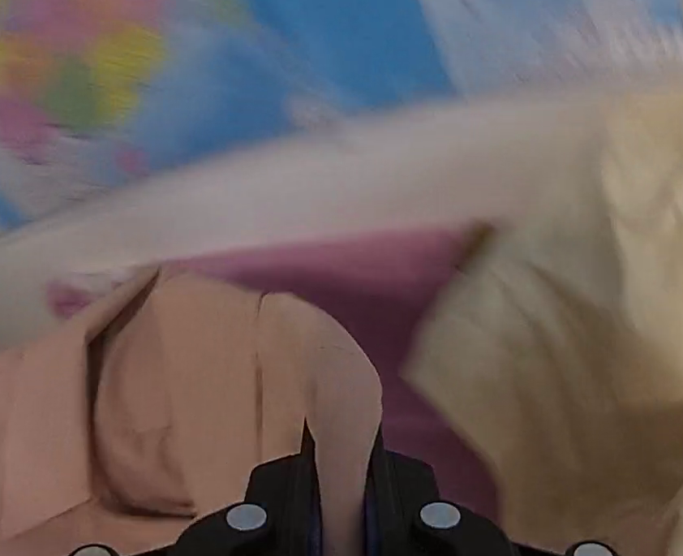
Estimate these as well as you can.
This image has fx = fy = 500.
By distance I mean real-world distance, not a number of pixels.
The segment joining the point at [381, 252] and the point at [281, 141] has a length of 109 millimeters.
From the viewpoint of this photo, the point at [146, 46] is 315 millimeters away.
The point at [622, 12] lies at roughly 203 millimeters from the camera.
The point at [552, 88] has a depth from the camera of 251 millimeters.
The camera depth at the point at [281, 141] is 346 millimeters.
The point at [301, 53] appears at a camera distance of 288 millimeters.
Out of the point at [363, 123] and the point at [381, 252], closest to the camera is the point at [363, 123].
